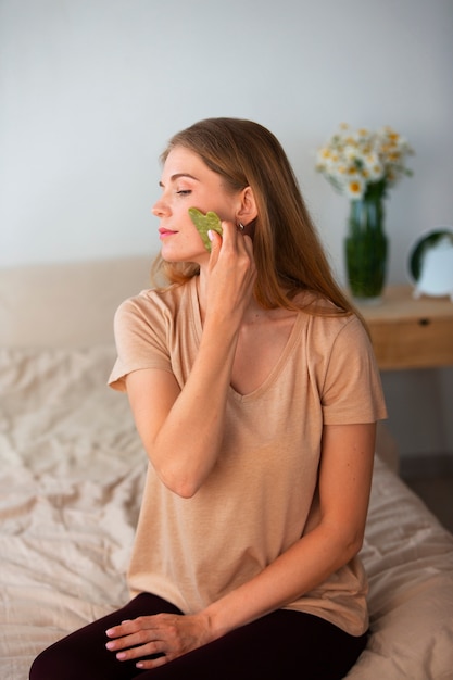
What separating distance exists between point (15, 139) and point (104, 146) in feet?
1.04

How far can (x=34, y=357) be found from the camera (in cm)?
287

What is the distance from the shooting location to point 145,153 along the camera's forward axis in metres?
3.20

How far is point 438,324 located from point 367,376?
1.68 m

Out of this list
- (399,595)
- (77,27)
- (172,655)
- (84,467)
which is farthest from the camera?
(77,27)

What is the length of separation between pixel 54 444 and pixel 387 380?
1598 millimetres

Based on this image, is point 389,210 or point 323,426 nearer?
point 323,426

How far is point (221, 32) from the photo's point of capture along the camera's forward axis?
316 cm

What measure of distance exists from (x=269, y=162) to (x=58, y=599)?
0.93 metres

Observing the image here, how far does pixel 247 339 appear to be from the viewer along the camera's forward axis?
4.90ft

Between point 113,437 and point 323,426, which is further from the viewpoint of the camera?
point 113,437

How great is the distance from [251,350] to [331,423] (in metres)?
0.19

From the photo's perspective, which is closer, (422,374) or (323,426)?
(323,426)

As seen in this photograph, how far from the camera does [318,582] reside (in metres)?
1.38

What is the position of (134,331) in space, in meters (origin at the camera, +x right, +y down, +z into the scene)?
(-0.16, -0.01, 1.46)

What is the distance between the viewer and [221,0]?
314 centimetres

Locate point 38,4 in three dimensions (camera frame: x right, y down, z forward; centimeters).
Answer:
(-66, -118, 305)

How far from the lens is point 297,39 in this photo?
10.5 ft

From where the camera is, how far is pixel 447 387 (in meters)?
3.62

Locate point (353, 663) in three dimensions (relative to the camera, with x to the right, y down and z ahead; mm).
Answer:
(205, 522, 1398)

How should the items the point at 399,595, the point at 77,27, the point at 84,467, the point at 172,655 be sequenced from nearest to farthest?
the point at 172,655, the point at 399,595, the point at 84,467, the point at 77,27

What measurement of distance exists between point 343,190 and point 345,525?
1920mm

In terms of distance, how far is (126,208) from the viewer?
3.24 metres
